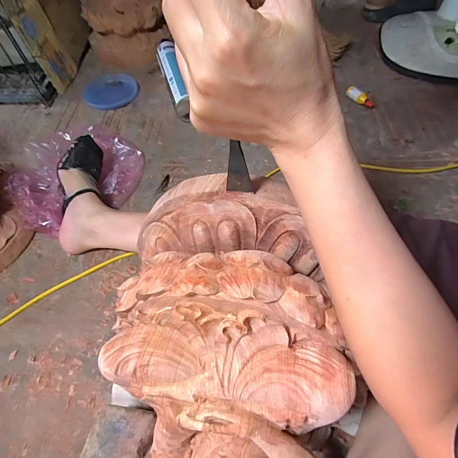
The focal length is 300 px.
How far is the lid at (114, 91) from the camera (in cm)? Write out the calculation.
Opposite edges: (83, 93), (139, 90)
True size ≈ 14.8 cm
Size in pixels = √((139 - 83)² + (93 - 90)²) = 56 px
Distance from the camera = focal length × true size / size in pixels = 300 × 14.8 / 56 = 79.3 cm
